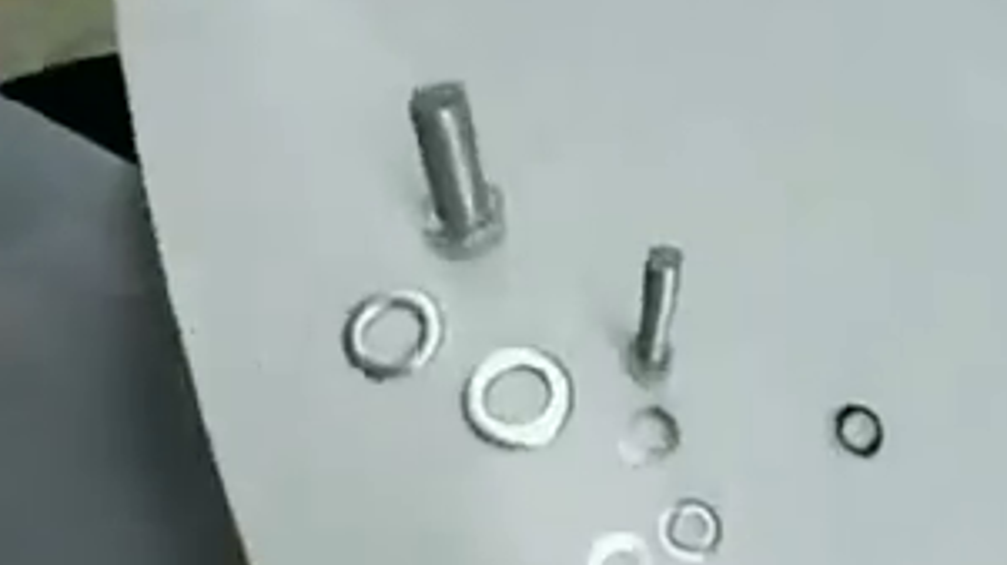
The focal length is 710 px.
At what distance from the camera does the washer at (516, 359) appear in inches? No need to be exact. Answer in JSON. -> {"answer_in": 9}
